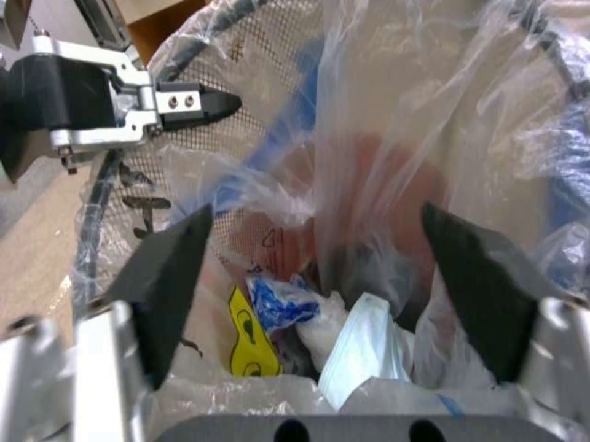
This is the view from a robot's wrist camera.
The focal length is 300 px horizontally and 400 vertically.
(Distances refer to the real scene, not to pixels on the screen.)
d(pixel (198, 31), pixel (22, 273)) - 112.4 centimeters
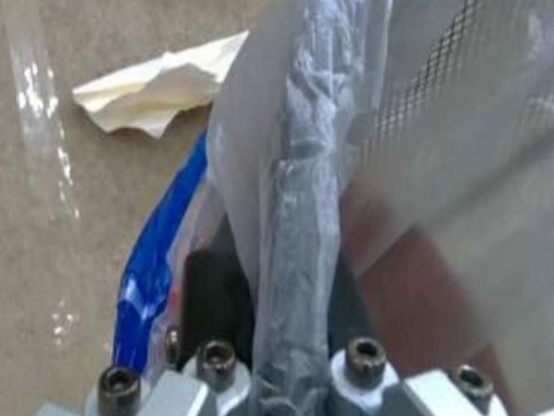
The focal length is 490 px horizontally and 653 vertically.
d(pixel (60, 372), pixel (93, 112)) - 21.6 centimeters
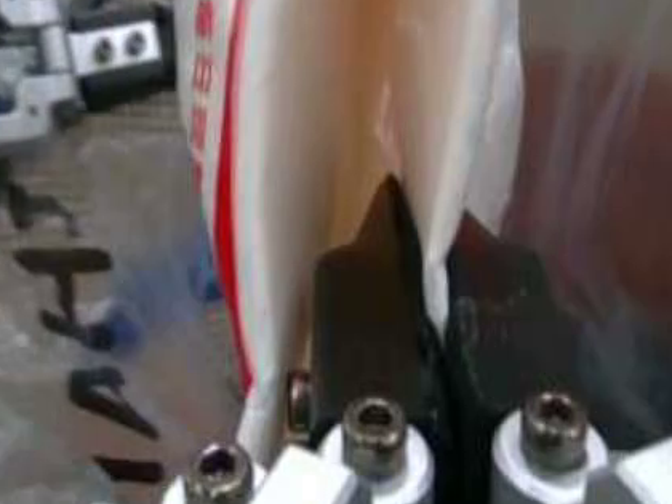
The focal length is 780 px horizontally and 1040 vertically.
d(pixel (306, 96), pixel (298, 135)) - 0.5 centimeters
